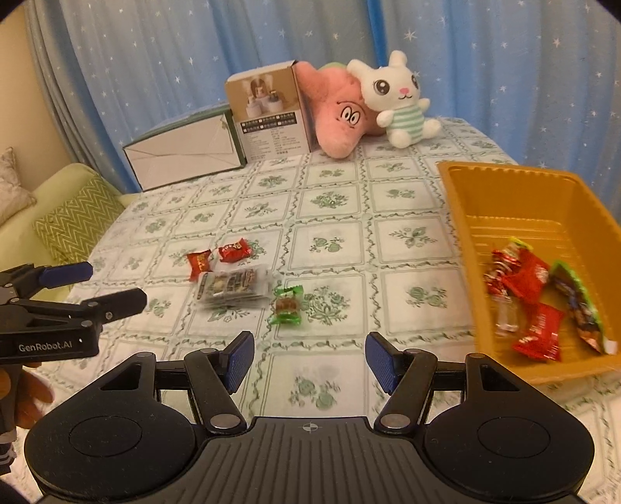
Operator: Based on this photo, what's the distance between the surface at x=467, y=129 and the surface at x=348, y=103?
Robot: 28.2 centimeters
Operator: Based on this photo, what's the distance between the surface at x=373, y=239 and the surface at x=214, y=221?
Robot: 23.8 centimeters
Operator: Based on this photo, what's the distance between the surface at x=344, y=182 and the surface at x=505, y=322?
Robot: 30.1 centimeters
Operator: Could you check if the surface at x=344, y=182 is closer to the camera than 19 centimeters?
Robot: no
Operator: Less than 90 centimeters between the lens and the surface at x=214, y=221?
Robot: yes
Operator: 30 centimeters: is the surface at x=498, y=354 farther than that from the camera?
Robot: no
